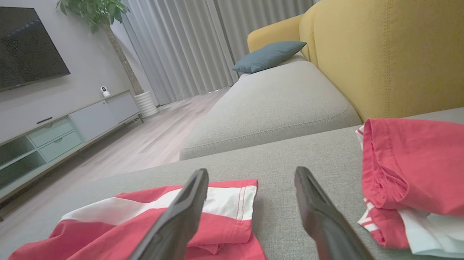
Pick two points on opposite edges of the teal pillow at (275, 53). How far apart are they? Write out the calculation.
True span ≈ 53.1 cm
Endpoints: (237, 71), (301, 41)
Apparent span = √((301 - 237)² + (71 - 41)²) = 71 px
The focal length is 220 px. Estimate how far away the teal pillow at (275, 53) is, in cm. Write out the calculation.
Distance = focal length · true span / apparent span = 220 · 53.1 / 71 = 164.5 cm
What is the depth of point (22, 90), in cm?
197.3
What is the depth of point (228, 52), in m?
3.518
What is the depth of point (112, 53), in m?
3.154
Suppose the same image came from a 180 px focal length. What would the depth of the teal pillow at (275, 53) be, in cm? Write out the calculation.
Distance = focal length · true span / apparent span = 180 · 53.1 / 71 = 134.6 cm
